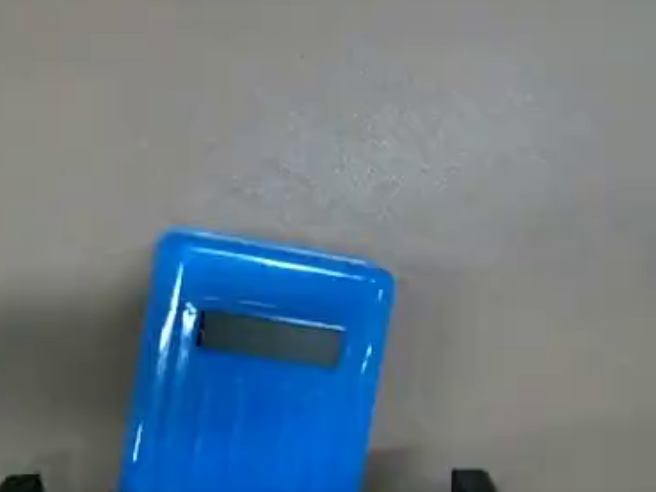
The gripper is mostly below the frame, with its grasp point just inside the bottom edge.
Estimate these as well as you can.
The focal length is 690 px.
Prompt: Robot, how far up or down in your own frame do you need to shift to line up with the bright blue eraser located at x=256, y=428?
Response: Up by 0.017 meters

